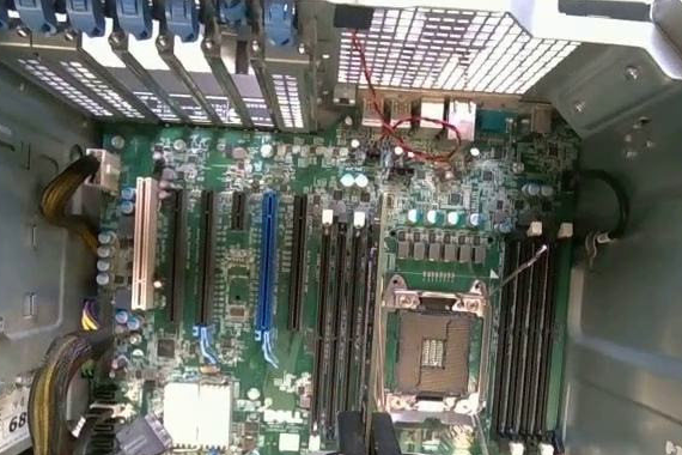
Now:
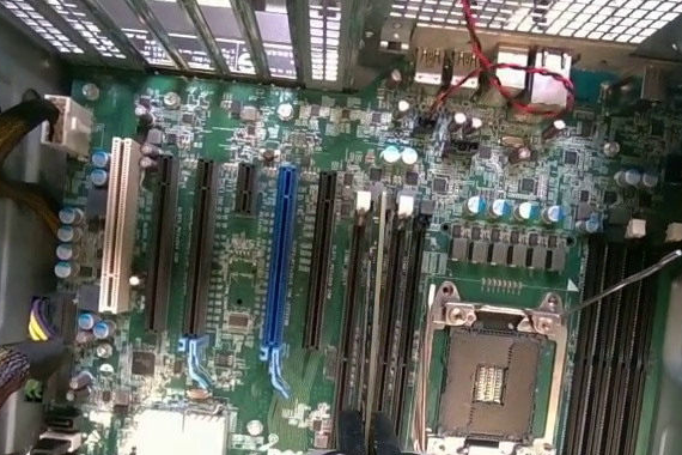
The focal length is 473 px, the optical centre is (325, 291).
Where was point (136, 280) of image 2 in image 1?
[159, 284]
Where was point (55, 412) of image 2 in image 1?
[100, 388]
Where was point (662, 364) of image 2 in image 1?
[566, 332]
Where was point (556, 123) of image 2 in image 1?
[472, 151]
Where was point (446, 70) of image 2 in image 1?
[386, 114]
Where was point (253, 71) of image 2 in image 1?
[239, 121]
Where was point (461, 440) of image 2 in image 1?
[413, 396]
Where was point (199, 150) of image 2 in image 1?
[201, 182]
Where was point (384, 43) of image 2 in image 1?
[336, 100]
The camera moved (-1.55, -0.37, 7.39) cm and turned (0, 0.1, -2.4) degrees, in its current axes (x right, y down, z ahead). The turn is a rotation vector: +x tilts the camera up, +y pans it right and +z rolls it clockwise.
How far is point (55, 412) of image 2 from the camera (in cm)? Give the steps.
Same point in image 1: (100, 388)
Lens distortion: small
Without the rotation = (100, 388) rotated by (0, -0.1, 2.4) degrees = (95, 379)
Disparity in x = 95 - 55 = 40 px
Pixels from centre = 95 - 325 = -230 px
Depth = (focal length · move right - pixels from centre · move ahead) / disparity = (473 · (-1.55) - (-230) · 7.39) / 40 = (-733.15 - (-1699.7)) / 40 = 966.55 / 40 = 24.2 cm
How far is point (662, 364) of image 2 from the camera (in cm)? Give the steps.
Same point in image 1: (566, 332)
Lens distortion: small
Without the rotation = (566, 332) rotated by (0, -0.1, 2.4) degrees = (563, 342)
Disparity in x = 563 - 662 = -99 px
Pixels from centre = 563 - 325 = 238 px
Depth = (focal length · move right - pixels from centre · move ahead) / disparity = (473 · (-1.55) - 238 · 7.39) / (-99) = (-733.15 - 1758.82) / (-99) = -2491.97 / (-99) = 25.2 cm
